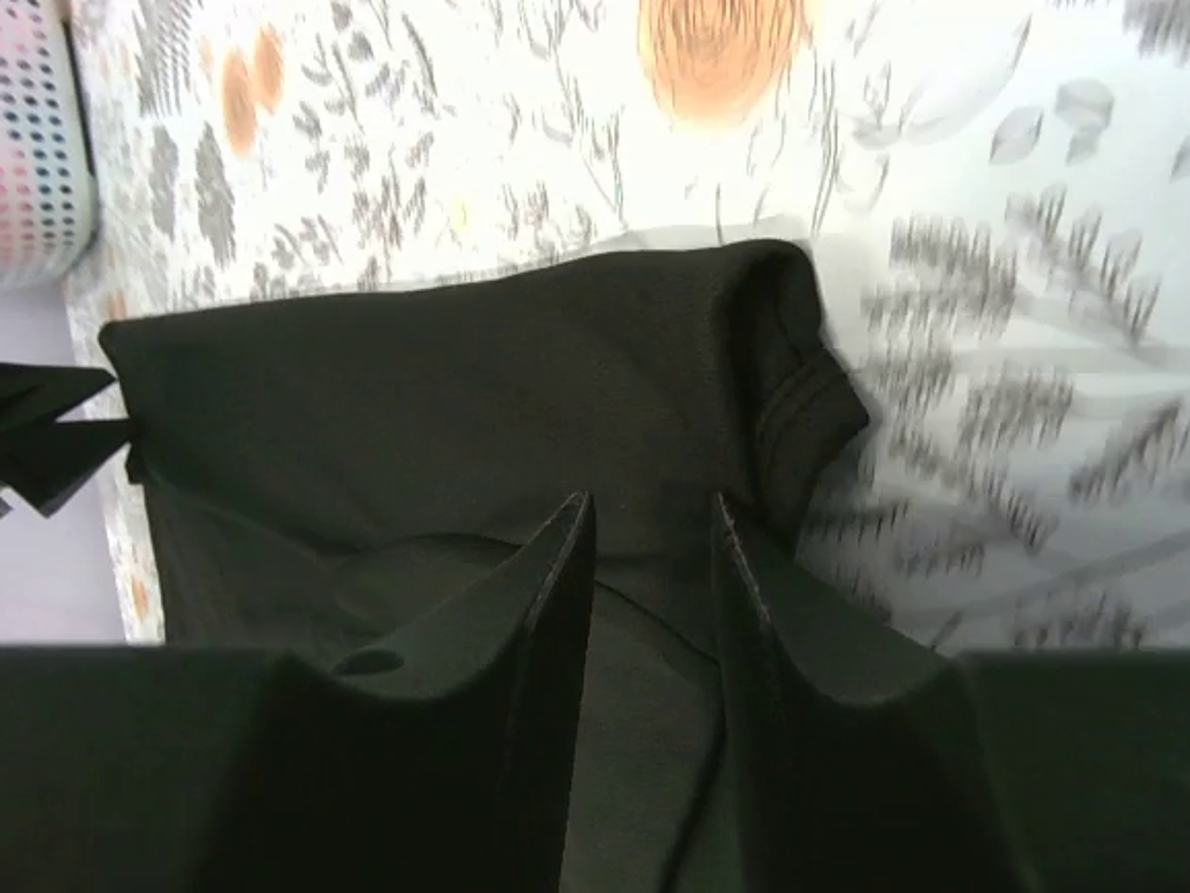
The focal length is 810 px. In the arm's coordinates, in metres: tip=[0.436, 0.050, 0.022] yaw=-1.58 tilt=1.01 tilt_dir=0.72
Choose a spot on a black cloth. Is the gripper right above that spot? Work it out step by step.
Black cloth: at (322, 438)
Where the gripper would land: (693, 499)
Gap right in the image: about -0.189 m
Gap up in the image: about -0.021 m (as if seen from straight overhead; perspective puts the point's pixel above the landing spot)
Image right, in the arm's axes = (cos(yaw), sin(yaw)) = (cos(-1.58), sin(-1.58)) = (-0.009, -1.000)
Image up, in the arm's axes = (-sin(yaw), cos(yaw)) = (1.000, -0.009)
Move = gap right * image right + gap up * image up = -0.189 * (-0.009, -1.000) + (-0.021) * (1.000, -0.009) = (-0.019, 0.189) m
Goal = tip + move = (0.436, 0.050) + (-0.019, 0.189) = (0.417, 0.239) m
Distance to move = sqrt((-0.019)^2 + 0.189^2) = 0.190 m
Lined up (within 0.02 m)? 0.190 >= 0.02, so no
